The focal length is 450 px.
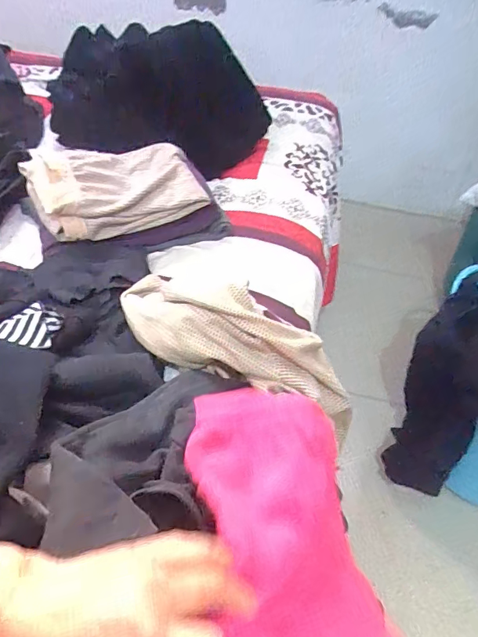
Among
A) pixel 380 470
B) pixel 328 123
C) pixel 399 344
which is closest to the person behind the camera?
pixel 380 470

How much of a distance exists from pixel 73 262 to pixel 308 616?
0.615m

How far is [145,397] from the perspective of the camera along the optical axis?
52.1 centimetres

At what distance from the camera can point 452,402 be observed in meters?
0.940

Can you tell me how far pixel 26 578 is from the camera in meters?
0.260

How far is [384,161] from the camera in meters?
1.734

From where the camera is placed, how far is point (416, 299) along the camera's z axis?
1.435m

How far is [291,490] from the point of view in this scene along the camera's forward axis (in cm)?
42.3

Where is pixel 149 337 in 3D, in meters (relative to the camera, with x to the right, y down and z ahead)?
(-0.116, 0.025, 0.587)

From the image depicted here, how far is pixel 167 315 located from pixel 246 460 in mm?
239

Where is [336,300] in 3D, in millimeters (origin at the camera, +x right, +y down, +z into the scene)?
(310, -56, 1435)

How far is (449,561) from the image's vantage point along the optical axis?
908 millimetres

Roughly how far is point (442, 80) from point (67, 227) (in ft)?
4.782

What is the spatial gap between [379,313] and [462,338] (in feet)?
1.619

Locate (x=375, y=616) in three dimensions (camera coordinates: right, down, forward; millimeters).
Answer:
(128, 280, 424)

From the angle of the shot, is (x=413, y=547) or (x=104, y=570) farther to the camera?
(x=413, y=547)

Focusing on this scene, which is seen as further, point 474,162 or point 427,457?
point 474,162

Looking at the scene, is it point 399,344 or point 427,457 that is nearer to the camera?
point 427,457

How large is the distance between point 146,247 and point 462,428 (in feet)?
2.353

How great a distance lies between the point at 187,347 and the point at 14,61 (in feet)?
4.009

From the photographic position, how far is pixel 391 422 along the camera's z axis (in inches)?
45.44

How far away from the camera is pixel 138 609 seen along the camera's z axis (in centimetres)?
25.5

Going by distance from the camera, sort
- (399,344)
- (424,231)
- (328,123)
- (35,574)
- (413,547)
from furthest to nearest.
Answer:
(424,231) > (399,344) > (328,123) > (413,547) > (35,574)
